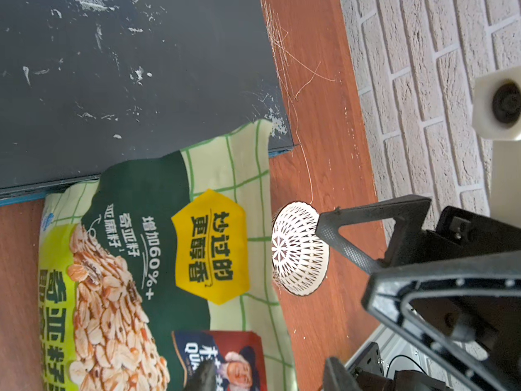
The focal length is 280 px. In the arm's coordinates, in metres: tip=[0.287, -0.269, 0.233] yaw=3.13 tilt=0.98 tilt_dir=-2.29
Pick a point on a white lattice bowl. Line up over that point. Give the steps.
White lattice bowl: pixel (298, 249)
Spot straight below the gripper: (194, 341)
Offset right in the image ≈ 0.239 m
Offset up in the image ≈ 0.062 m
Image right, in the arm's axes = (cos(yaw), sin(yaw)) = (cos(3.13), sin(3.13)) = (-1.000, 0.012)
Image up, in the arm's axes = (-sin(yaw), cos(yaw)) = (-0.012, -1.000)
Move = offset right * image right + offset up * image up = 0.239 * (-1.000, 0.012) + 0.062 * (-0.012, -1.000) = (-0.240, -0.059) m
New position = tip + move = (0.287, -0.269) + (-0.240, -0.059) = (0.047, -0.328) m
Length of the move = sqrt((-0.240)^2 + (-0.059)^2) = 0.247 m
Already lined up (within 0.02 m)? 0.247 >= 0.02, so no
